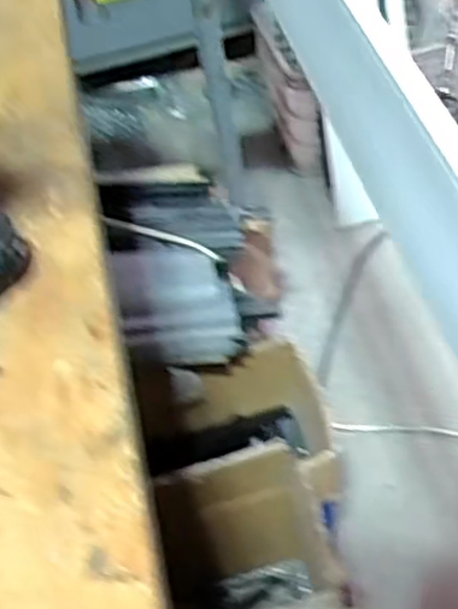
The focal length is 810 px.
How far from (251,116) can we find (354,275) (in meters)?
0.614

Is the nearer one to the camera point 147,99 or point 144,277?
point 144,277

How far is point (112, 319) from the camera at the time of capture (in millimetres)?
526

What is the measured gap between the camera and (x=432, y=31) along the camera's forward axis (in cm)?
208.6

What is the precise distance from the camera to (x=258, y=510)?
3.268ft

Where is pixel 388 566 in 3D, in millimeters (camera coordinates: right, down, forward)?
(263, 432, 1304)

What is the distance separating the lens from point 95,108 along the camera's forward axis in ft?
7.457

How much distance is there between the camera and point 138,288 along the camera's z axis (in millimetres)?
1104

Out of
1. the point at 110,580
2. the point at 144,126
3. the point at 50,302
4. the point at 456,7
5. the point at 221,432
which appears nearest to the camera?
the point at 110,580

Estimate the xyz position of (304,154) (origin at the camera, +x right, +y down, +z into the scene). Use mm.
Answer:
(189, -376, 2030)

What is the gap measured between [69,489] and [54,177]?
27.4 centimetres

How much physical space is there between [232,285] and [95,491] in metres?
0.710

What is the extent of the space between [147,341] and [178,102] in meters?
1.465

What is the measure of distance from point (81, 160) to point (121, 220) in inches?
21.33

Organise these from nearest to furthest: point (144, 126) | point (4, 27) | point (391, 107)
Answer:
point (391, 107) → point (4, 27) → point (144, 126)

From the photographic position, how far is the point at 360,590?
126.1 centimetres

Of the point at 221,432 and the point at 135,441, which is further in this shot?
the point at 221,432

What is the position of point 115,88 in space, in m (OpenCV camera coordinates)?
(-0.318, -0.606, 2.311)

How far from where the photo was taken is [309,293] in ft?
5.957

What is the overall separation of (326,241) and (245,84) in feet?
2.147

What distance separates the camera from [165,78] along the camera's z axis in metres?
2.364

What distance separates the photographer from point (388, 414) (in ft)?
5.044

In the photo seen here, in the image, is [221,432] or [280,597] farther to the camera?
[221,432]
